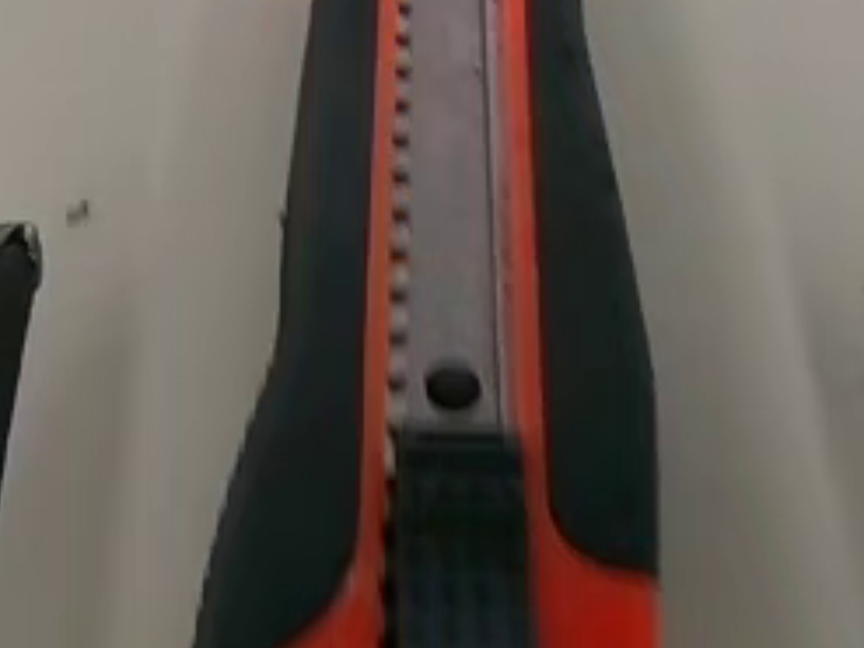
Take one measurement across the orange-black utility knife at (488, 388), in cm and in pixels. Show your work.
True size ≈ 3.3 cm
Edges: (274, 361), (652, 410)
Size in the image = sqrt((652 - 274)^2 + (410 - 361)^2) = 381 px
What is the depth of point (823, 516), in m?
0.135
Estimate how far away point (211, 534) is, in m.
0.129
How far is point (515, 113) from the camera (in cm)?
14.1
